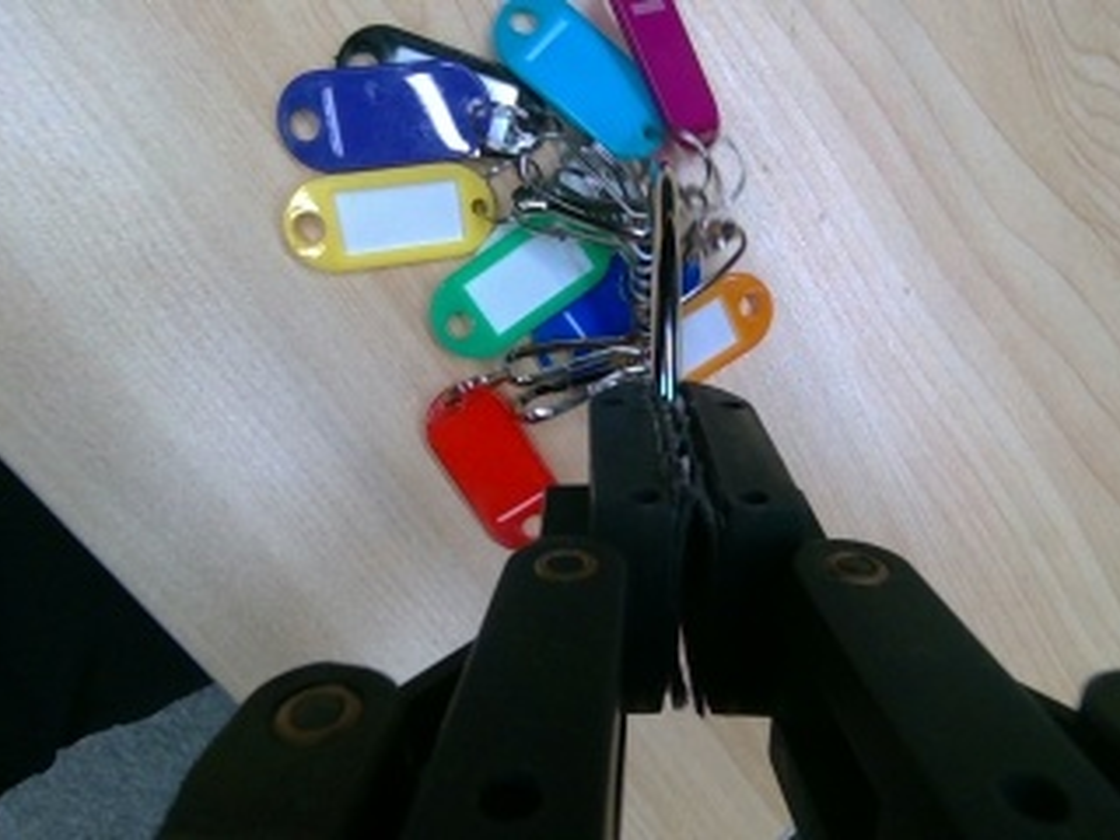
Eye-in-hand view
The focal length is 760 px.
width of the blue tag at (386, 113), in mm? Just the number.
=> 21
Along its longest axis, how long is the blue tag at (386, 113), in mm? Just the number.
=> 46
